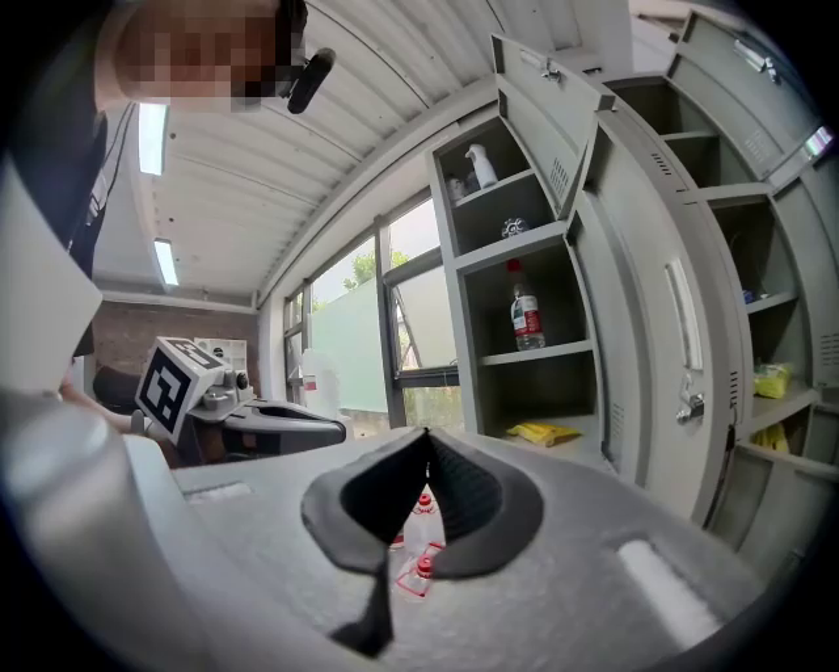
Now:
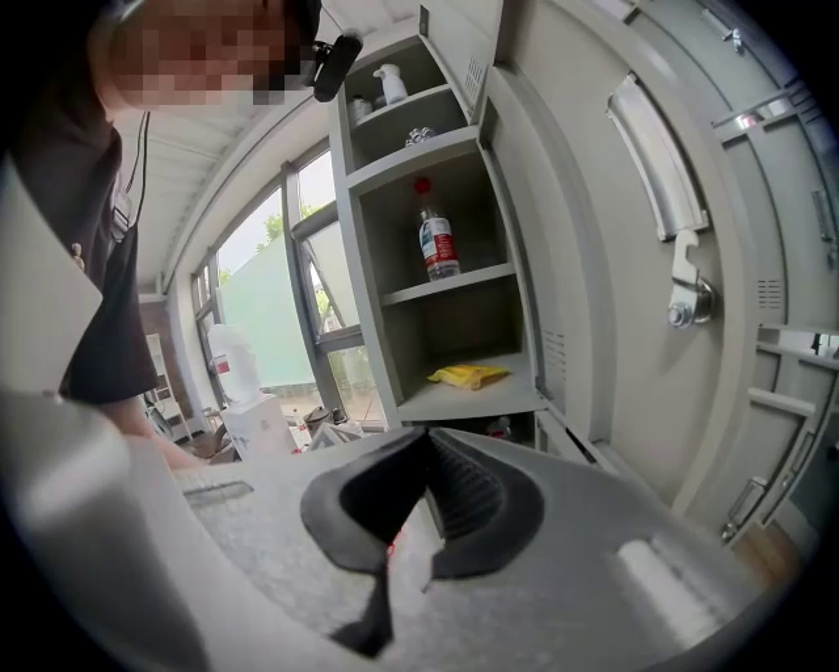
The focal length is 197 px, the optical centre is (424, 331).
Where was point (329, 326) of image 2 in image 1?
[407, 364]
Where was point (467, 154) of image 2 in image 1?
[555, 245]
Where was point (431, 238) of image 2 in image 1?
[522, 313]
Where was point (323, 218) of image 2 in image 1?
[411, 269]
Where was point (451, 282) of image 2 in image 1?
[538, 353]
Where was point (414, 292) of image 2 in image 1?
[506, 357]
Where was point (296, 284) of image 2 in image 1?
[384, 324]
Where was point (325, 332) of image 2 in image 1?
[404, 370]
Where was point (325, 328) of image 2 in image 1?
[404, 366]
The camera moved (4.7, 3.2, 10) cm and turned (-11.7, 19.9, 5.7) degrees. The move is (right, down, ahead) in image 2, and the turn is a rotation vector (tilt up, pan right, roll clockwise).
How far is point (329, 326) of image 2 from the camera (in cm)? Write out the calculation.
Match in image 1: (407, 364)
Lens distortion: small
With the camera's turn undone = (407, 364) rotated by (11.7, -19.9, -5.7) degrees = (335, 330)
Disparity in x = 335 - 329 = 6 px, too small to triangulate
Depth ~ 137.9 cm
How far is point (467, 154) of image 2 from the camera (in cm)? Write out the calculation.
Match in image 1: (555, 245)
Lens distortion: too large to triangulate
Depth ~ 27.2 cm
